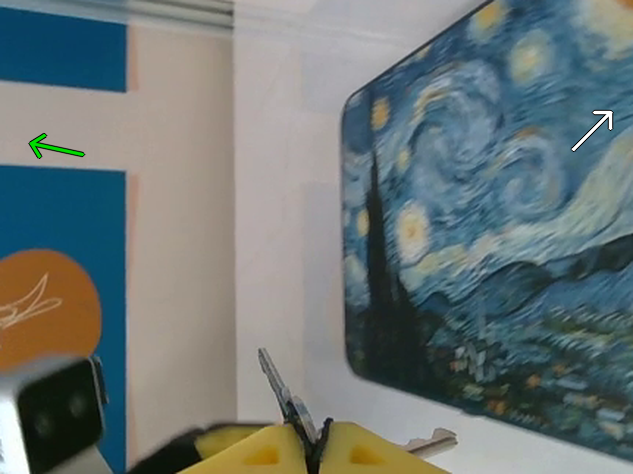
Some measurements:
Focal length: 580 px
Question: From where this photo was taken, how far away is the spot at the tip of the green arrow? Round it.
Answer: 73 centimetres.

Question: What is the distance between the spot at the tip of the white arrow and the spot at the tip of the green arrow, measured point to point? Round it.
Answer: 74 centimetres.

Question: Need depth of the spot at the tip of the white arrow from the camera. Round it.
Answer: 14 centimetres.

